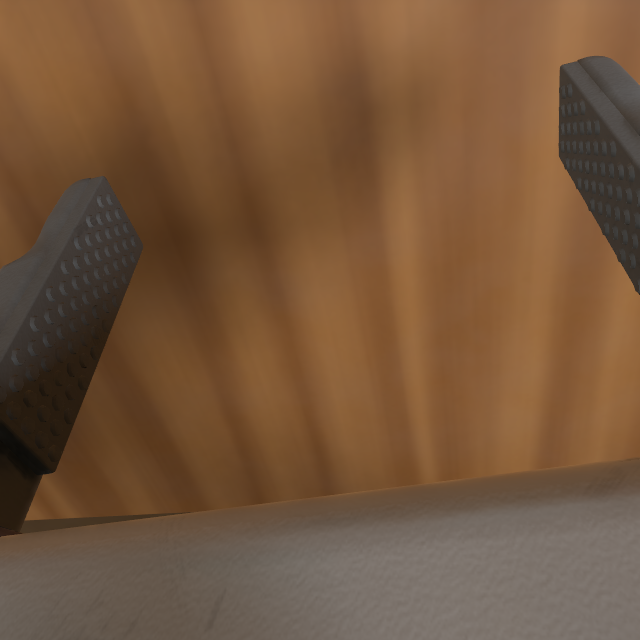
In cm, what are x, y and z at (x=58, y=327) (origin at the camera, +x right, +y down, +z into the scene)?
(-5.0, 0.1, 11.5)

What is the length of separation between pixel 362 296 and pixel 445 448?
0.416ft

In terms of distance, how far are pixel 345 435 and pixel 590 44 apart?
0.775 feet

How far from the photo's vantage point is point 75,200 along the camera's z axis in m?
0.136

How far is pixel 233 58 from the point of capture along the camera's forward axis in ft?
0.721

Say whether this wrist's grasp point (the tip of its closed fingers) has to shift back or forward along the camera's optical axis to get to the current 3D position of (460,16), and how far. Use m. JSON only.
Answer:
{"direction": "forward", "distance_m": 0.065}

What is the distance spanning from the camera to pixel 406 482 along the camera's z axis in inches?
15.18

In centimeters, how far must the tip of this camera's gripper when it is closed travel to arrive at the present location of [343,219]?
12.0

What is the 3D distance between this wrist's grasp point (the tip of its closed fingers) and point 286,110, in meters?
0.101

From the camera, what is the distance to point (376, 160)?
24.3 centimetres

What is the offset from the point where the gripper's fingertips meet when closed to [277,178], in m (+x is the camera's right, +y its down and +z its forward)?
(-0.020, -0.023, 0.109)

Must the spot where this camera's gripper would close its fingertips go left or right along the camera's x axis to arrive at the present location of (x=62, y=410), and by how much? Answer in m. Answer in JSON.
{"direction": "left", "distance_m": 0.050}

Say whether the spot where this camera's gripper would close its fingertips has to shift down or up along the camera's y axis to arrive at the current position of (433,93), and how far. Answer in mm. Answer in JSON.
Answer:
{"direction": "up", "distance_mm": 48}

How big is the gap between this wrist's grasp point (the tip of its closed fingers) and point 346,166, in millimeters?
107

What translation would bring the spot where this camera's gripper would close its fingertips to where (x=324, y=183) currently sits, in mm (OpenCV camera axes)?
(0, -21, 109)

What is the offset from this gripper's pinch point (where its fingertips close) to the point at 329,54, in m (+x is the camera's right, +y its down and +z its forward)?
(0.002, -0.060, 0.075)

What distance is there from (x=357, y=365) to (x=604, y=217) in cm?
21.3

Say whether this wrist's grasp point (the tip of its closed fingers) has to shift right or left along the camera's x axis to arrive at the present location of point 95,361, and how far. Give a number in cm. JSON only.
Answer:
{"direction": "left", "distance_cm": 4.9}

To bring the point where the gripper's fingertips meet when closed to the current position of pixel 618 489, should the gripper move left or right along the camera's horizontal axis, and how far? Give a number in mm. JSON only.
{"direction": "right", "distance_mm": 20}

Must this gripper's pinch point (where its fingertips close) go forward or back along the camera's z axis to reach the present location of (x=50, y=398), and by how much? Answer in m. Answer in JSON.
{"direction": "back", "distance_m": 0.032}
